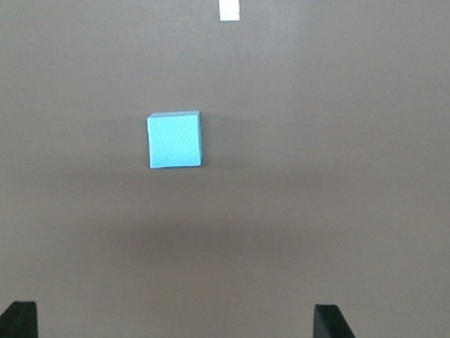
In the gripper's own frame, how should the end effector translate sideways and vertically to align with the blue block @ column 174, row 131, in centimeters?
To line the gripper up with the blue block @ column 174, row 131 in its own frame, it should move 2.8 centimeters to the left and 3.4 centimeters up.
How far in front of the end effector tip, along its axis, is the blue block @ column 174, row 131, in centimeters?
Along where the gripper points, the separation between its tips and the blue block @ column 174, row 131 is 38.7 centimeters.
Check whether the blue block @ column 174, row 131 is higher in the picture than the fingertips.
Yes.
